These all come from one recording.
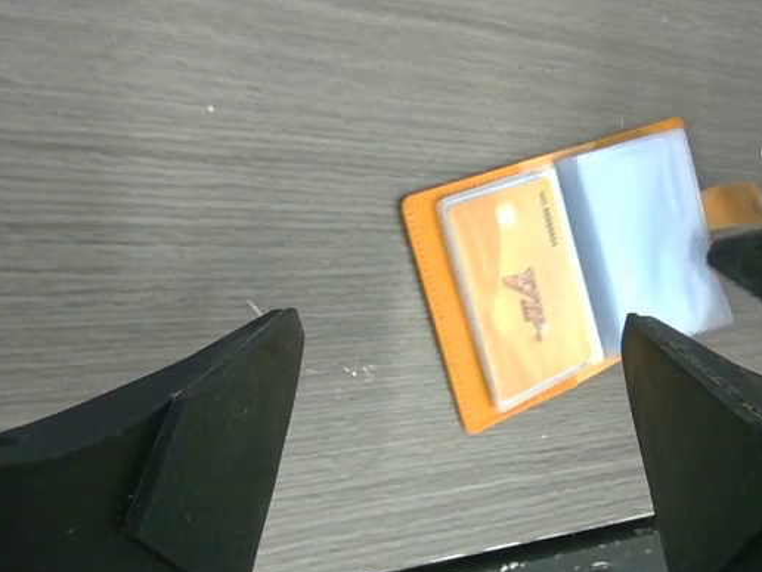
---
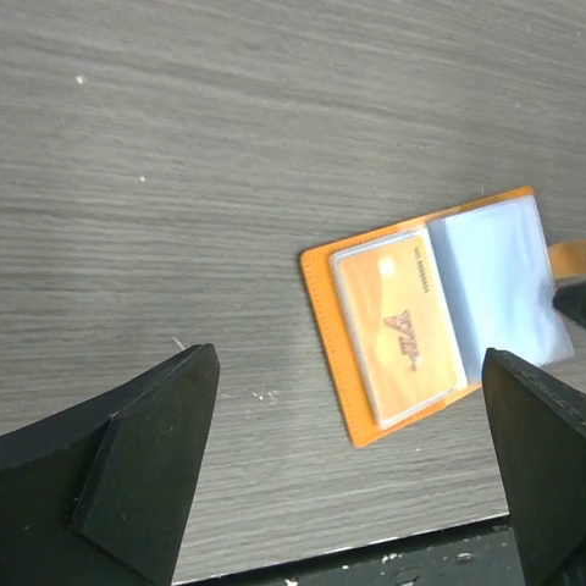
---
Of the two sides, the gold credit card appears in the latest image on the right.
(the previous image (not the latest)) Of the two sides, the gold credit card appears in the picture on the right.
